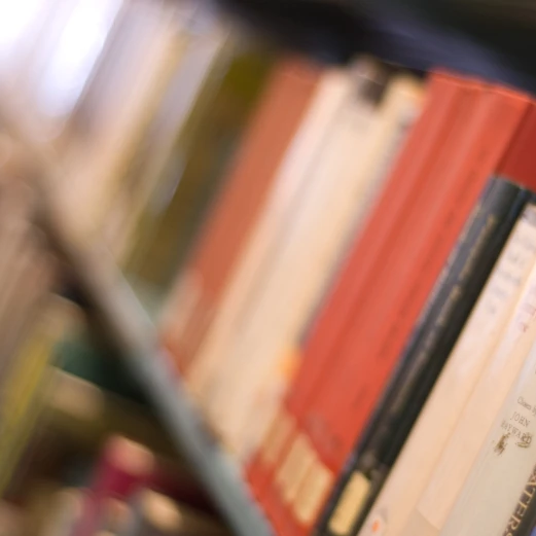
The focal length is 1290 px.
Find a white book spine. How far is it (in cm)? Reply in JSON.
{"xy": [328, 250], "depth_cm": 75.7}
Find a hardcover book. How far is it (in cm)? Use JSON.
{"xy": [359, 275], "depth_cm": 70.2}
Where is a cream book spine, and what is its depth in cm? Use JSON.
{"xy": [266, 229], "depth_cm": 83.4}
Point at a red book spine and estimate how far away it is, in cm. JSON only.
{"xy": [382, 260], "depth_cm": 68.8}
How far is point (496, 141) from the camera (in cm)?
62.1
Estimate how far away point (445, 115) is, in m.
0.669
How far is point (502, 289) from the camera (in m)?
0.585
